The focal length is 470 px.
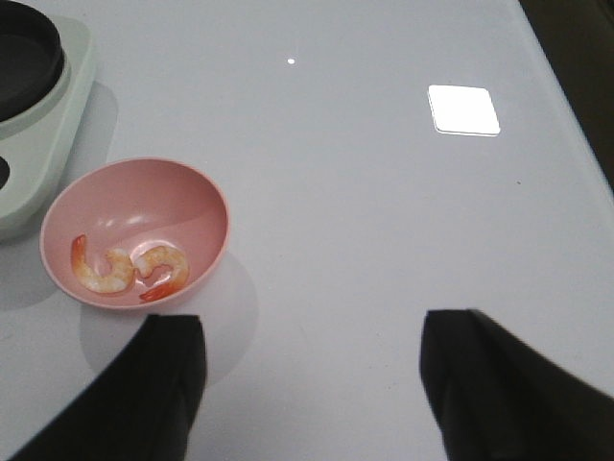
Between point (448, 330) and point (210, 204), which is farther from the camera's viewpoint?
point (210, 204)

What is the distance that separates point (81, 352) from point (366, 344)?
21.8 centimetres

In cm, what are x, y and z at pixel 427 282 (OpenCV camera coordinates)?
(10.9, 5.6, 41.7)

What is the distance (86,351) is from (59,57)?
0.850 ft

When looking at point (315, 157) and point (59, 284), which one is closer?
point (59, 284)

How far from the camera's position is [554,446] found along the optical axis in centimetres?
7.1

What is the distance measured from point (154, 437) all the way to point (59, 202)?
0.32 metres

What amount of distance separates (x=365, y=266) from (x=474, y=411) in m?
0.34

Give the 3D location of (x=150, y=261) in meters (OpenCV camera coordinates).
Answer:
(-0.125, 0.034, 0.383)

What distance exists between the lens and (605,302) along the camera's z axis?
0.42 meters

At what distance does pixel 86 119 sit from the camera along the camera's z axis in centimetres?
48.1

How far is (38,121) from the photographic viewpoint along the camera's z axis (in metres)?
0.40

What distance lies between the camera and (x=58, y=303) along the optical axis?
0.38 meters

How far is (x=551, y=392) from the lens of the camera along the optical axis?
7.9cm

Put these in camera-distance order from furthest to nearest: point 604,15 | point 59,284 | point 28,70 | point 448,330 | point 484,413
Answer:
point 604,15 → point 28,70 → point 59,284 → point 448,330 → point 484,413

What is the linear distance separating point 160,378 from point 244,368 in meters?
0.28

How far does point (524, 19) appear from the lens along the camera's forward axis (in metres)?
0.66

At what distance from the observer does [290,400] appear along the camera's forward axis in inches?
13.85

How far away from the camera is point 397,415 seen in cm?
35.3

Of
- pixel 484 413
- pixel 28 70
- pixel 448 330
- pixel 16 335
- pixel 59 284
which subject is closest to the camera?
pixel 484 413

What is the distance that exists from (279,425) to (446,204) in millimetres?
260

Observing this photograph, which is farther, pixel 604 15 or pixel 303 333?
pixel 604 15

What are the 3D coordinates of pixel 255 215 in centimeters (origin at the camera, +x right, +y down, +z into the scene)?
(-4.5, -0.3, 43.6)
